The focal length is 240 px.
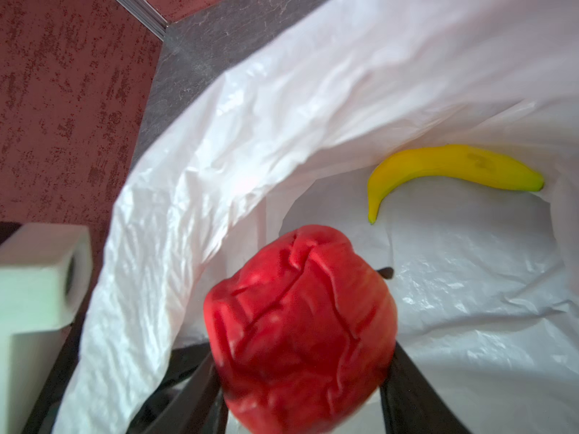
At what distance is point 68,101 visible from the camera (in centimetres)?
55.3

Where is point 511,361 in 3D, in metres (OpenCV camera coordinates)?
(0.197, 0.119, 0.207)

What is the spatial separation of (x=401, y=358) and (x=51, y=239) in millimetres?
130

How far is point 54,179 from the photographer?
543mm

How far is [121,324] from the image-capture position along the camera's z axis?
0.099 metres

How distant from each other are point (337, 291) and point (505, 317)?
0.239 metres

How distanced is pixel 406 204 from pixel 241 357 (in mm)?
258

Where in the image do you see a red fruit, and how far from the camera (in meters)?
[300,319], 0.071 meters

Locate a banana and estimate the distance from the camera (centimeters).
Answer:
[455,165], 22.9 centimeters

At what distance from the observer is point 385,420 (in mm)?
59

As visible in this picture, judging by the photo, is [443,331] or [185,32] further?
[185,32]

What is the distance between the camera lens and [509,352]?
208 millimetres

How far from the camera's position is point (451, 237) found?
0.810ft

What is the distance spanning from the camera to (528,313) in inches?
8.16

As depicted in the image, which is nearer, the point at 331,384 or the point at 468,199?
the point at 331,384

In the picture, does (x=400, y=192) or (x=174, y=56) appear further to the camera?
(x=174, y=56)

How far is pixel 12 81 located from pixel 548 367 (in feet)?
2.864

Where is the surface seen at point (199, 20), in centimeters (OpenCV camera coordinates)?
(-21.3, -43.9, 58.4)

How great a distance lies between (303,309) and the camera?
7.3 centimetres
